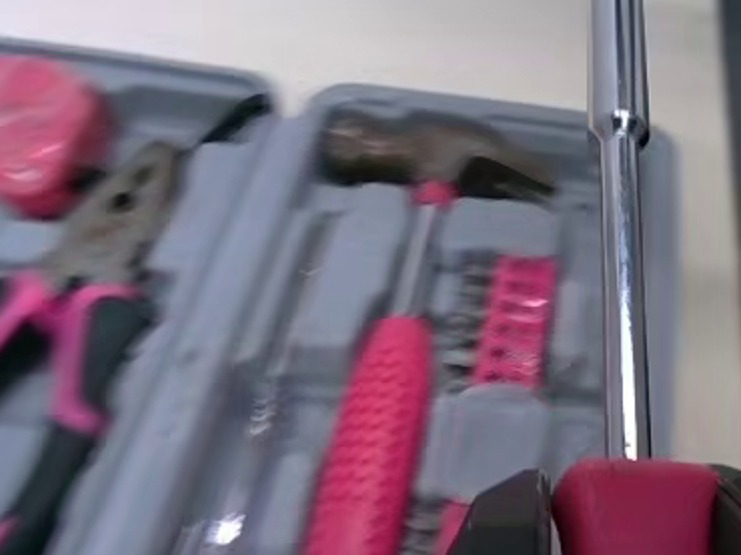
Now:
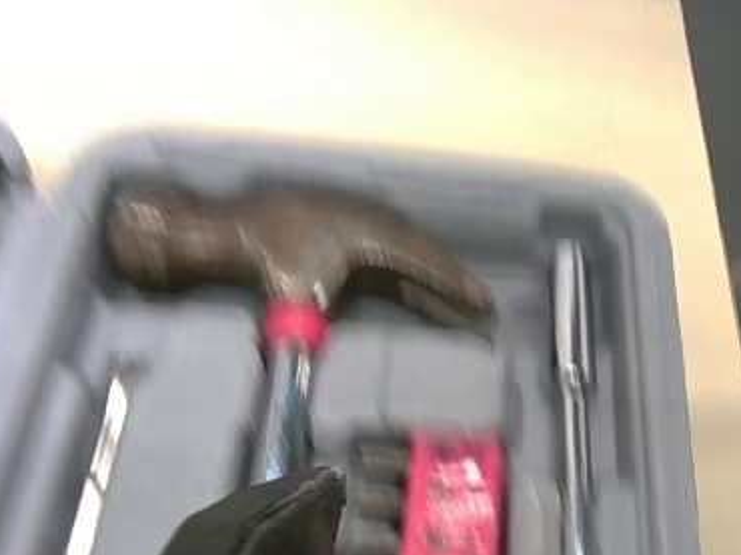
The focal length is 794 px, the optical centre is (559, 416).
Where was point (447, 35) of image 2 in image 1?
[543, 45]
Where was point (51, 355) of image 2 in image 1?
[290, 203]
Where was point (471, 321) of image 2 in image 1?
[543, 195]
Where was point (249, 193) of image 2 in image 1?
[410, 122]
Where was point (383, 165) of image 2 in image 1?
[492, 108]
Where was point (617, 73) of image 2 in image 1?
[663, 69]
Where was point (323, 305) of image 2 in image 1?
[450, 184]
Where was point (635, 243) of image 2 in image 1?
[655, 159]
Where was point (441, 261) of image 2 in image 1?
[525, 163]
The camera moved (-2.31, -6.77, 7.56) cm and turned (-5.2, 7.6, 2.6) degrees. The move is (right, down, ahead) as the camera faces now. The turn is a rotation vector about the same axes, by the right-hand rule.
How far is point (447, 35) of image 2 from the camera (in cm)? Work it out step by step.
Match in image 1: (543, 45)
Lens distortion: small
With the camera's turn undone = (543, 45) rotated by (5.2, -7.6, -2.6) degrees = (414, -49)
Disparity in y = -49 - 35 = -84 px
Pixels from centre = -49 - 416 = -465 px
Depth = (focal length * move down - pixels from centre * move ahead) / disparity = (794 * (-6.77) - (-465) * 7.56) / (-84) = (-5375.38 - (-3515.4)) / (-84) = -1859.98 / (-84) = 22.1 cm
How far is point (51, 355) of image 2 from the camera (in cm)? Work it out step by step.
Match in image 1: (290, 203)
Lens distortion: too large to triangulate
Estimated depth ≈ 13.2 cm
